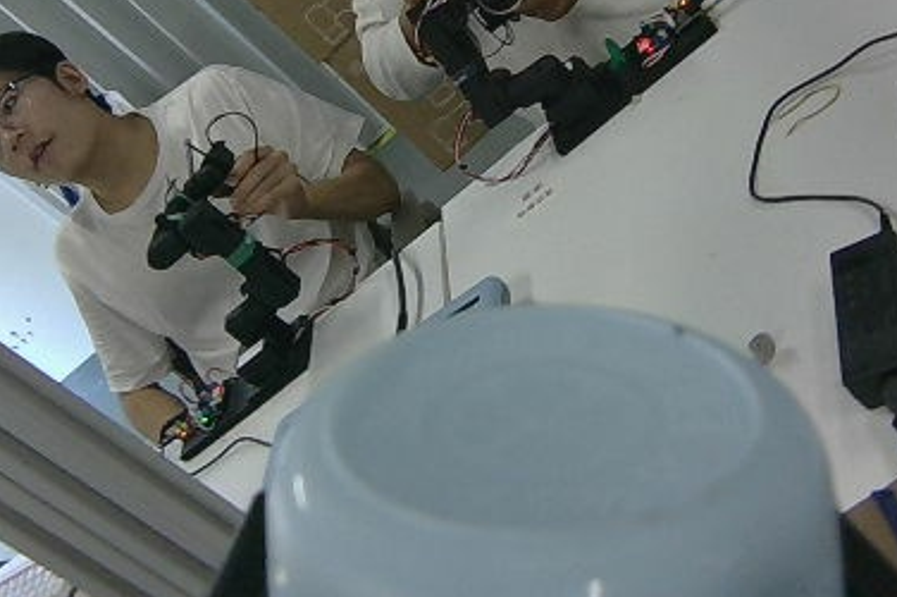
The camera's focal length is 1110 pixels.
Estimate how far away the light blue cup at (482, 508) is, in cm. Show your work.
Physical size ≈ 5.9 cm
Edge pixels: (268, 508), (833, 508)
Apparent size = 833 − 268 = 565 px
Distance from the camera = focal length × physical size ÷ apparent size = 1110 × 5.9 ÷ 565 = 11.6 cm
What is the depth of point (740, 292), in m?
0.795
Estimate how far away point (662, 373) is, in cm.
12.7
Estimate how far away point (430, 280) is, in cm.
114.0
